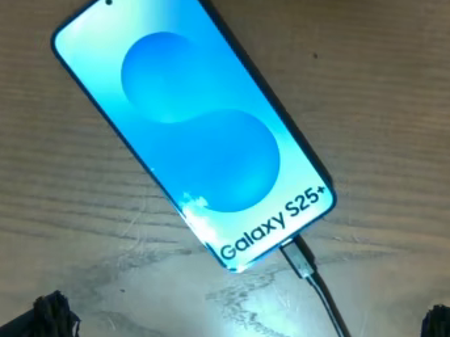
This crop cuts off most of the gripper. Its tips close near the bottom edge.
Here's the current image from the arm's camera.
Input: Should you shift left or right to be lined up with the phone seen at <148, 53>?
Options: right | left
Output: left
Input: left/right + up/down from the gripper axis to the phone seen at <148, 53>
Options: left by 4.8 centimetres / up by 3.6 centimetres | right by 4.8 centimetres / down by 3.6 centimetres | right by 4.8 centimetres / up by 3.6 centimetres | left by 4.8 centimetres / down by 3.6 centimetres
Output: left by 4.8 centimetres / up by 3.6 centimetres
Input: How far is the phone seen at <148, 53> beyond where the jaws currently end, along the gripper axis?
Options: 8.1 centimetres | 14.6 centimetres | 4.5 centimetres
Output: 14.6 centimetres
